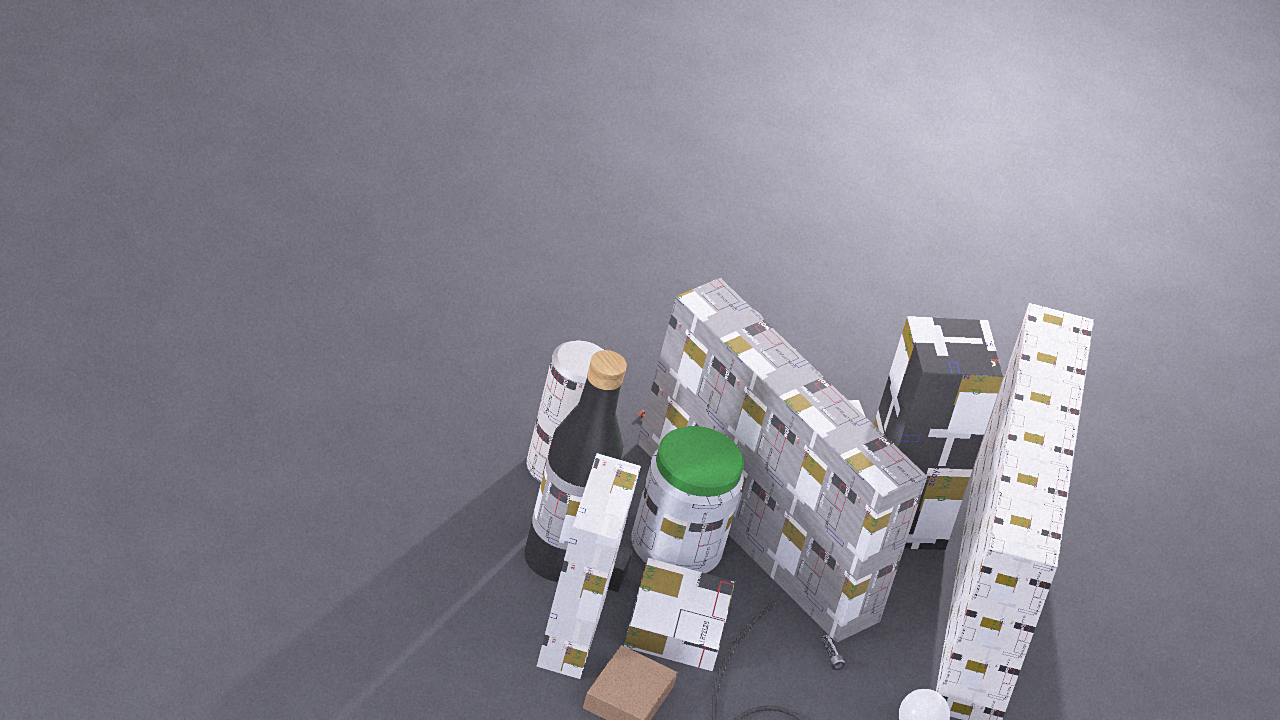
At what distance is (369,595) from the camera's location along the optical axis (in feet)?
13.052

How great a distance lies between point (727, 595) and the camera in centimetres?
402.0

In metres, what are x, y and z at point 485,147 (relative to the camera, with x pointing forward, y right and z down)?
(4.433, -0.145, -0.199)

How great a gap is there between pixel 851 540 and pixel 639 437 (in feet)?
0.902

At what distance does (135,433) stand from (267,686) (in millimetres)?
304

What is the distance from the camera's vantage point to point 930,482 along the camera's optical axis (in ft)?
13.418

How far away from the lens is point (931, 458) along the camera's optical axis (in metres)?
4.069

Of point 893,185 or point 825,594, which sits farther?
point 893,185

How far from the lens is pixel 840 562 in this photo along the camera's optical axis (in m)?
4.000

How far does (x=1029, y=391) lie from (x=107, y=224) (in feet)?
2.804

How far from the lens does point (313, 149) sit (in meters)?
4.383

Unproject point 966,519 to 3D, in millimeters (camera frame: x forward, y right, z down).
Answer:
(4175, 288, 141)

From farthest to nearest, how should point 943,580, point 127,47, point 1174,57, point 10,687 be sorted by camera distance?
point 1174,57, point 127,47, point 943,580, point 10,687

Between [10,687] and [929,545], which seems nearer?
[10,687]

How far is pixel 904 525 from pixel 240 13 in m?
0.926

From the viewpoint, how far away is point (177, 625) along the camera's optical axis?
12.831 ft

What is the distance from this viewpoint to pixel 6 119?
4332 mm
